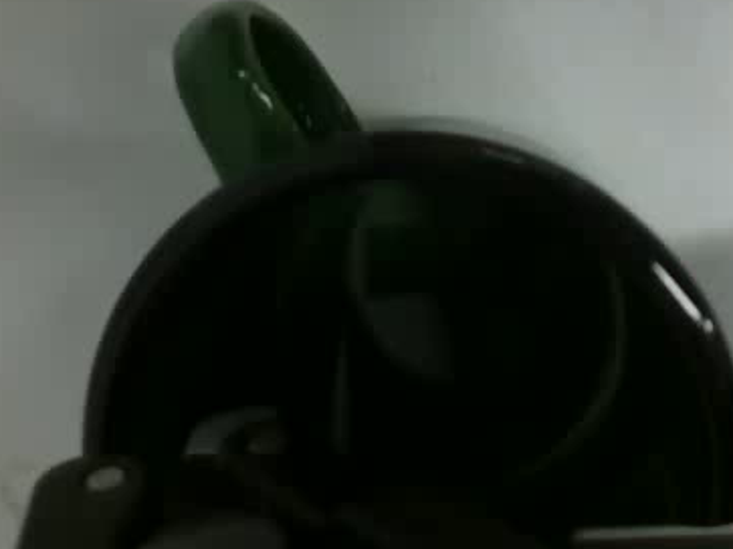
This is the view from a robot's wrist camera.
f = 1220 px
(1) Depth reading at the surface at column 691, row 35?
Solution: Looks like 22.0 centimetres.
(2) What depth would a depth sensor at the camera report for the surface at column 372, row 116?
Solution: Around 22.9 centimetres.
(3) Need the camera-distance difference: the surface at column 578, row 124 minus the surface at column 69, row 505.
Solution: The surface at column 578, row 124 is farther by 10.0 centimetres.
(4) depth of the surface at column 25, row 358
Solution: Roughly 24.7 centimetres from the viewpoint.
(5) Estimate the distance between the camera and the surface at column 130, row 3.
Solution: It's roughly 22.8 centimetres from the lens.
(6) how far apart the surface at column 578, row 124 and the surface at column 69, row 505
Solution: ~13.2 centimetres
